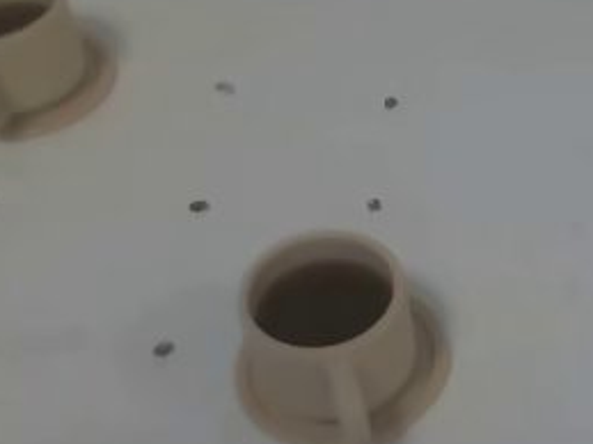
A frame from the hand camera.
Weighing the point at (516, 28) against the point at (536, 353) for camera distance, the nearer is the point at (536, 353).
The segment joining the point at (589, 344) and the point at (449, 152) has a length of 11.9 cm.
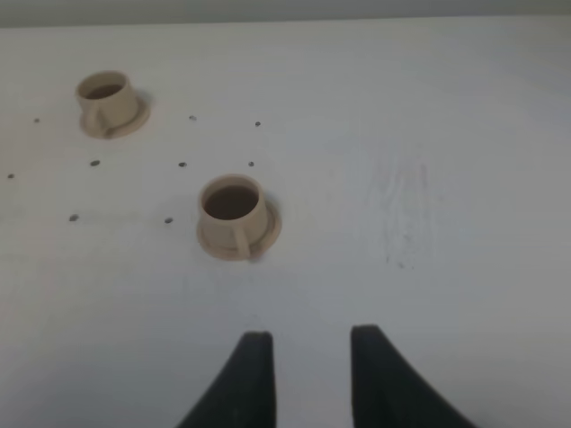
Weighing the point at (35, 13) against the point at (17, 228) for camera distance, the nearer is the point at (17, 228).
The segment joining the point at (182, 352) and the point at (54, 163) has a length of 27.3 cm.
